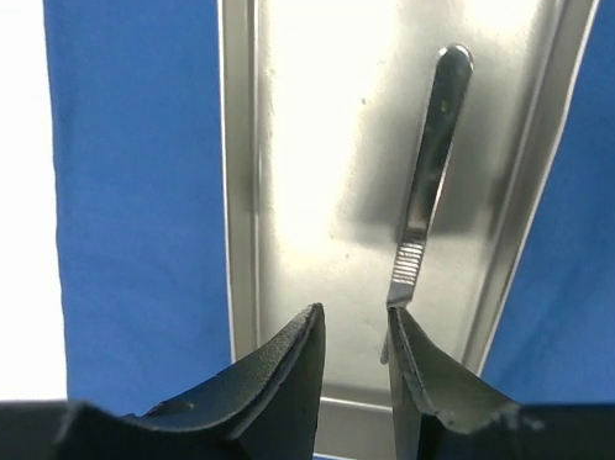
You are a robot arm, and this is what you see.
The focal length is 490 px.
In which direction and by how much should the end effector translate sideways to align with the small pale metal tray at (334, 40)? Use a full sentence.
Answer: Lining my fingers up with the small pale metal tray takes a sideways move of 0.8 centimeters to the left.
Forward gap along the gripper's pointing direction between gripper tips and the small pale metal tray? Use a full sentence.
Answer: The forward offset of the small pale metal tray from the gripper's fingertips along the gripper's axis is 6.2 centimeters.
